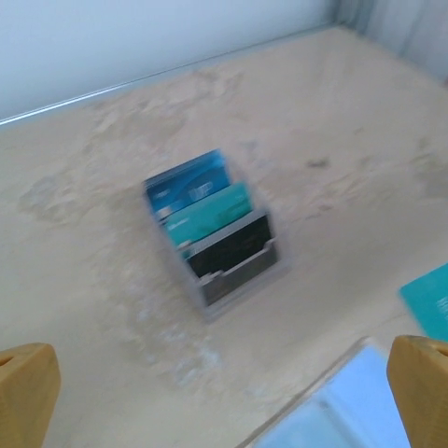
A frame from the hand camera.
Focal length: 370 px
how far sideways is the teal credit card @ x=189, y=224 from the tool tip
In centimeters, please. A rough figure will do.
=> left: 3 centimeters
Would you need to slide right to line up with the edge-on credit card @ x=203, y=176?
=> no
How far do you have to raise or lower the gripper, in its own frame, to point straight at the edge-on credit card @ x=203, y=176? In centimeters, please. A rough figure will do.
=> down: 5 centimeters
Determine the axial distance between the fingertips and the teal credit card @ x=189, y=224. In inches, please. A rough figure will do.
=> approximately 9 inches
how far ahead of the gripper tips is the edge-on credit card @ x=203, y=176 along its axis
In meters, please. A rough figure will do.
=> approximately 0.27 meters
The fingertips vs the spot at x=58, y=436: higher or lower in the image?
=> higher
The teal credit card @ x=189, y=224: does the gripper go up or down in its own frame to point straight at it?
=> down
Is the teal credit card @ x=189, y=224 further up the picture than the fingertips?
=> yes
